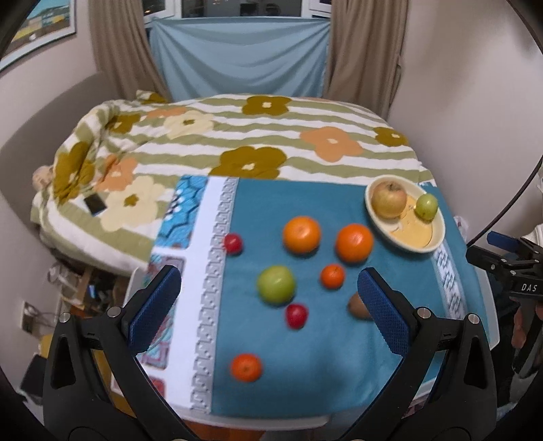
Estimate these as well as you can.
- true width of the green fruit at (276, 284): 4.9 cm.
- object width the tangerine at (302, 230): 5.8 cm.
